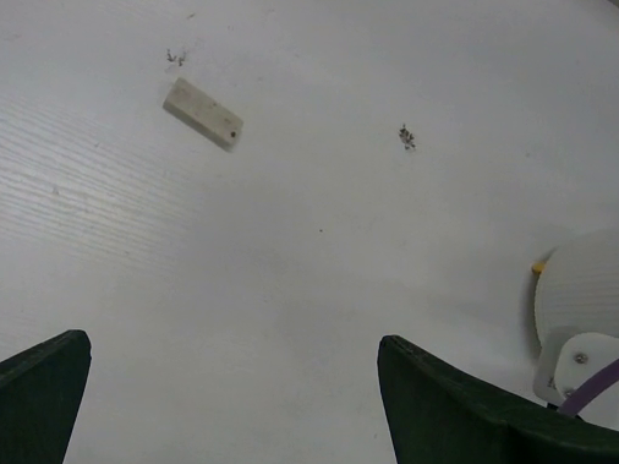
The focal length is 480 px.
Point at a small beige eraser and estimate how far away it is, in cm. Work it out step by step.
Pixel: (195, 108)
Edges: (170, 92), (238, 137)
Span in pixels = sqrt((238 - 170)**2 + (137 - 92)**2) = 82 px
Actual span ~ 5.5 cm
Depth = focal length * actual span / span in pixels = 480 * 5.5 / 82 = 32.2 cm
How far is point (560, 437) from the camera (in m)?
0.07
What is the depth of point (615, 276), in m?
0.35
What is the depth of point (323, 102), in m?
0.37
